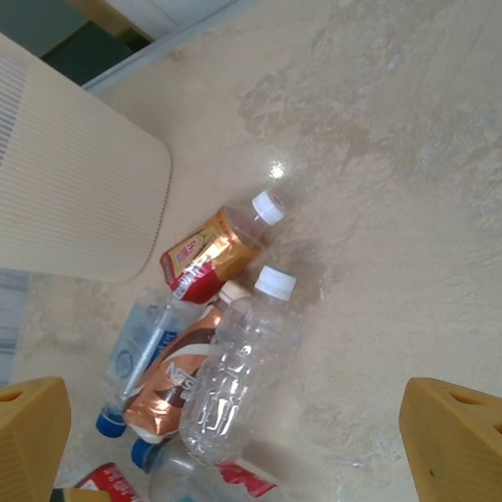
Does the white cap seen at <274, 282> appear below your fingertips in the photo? No.
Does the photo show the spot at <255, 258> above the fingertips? Yes.
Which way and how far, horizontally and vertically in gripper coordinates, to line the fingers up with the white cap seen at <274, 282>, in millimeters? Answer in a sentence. Go 31 mm right and 104 mm down.
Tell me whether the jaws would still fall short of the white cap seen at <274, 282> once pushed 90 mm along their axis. yes
